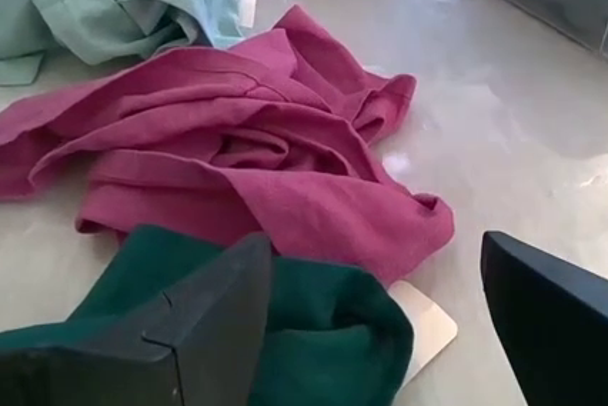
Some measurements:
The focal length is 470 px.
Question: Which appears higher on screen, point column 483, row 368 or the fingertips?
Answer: the fingertips

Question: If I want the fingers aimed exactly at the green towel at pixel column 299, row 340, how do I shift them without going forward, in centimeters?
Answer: 2.4 cm left and 5.4 cm down

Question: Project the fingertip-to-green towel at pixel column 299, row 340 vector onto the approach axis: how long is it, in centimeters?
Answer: 3.3 cm

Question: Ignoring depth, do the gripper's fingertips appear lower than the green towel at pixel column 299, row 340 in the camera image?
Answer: no

